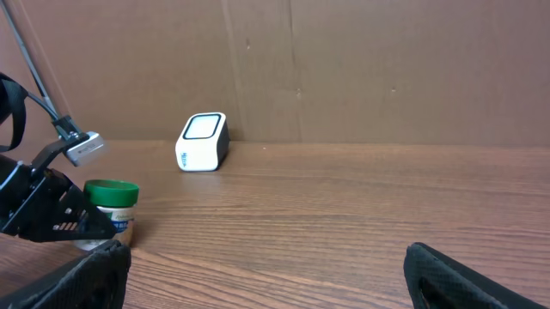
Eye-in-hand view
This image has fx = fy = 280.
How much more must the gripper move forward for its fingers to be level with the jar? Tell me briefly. Looks like 22.5 cm.
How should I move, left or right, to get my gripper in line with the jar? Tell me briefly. Left, as far as I can tell.
